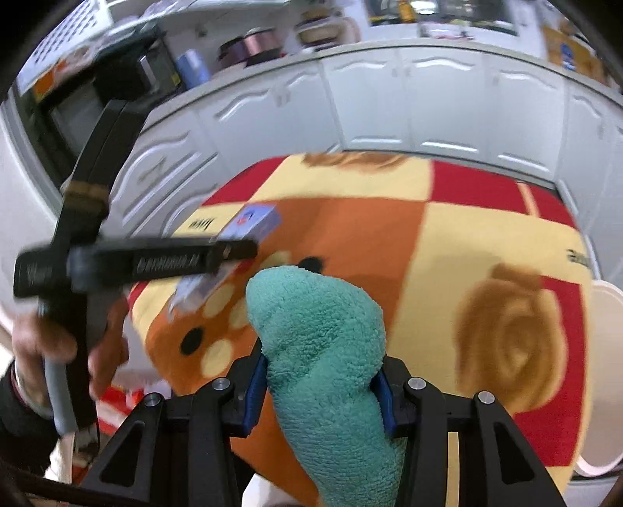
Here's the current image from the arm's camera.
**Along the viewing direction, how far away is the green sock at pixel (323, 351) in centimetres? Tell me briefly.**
Looks like 8.7 centimeters.

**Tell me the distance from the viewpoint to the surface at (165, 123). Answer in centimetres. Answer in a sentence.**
That's 50.6 centimeters.

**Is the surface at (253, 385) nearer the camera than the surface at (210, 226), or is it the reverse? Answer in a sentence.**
The surface at (253, 385) sits closer.

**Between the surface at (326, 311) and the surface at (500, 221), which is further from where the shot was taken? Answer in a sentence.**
The surface at (500, 221) is deeper.

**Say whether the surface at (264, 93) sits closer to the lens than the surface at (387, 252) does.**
no

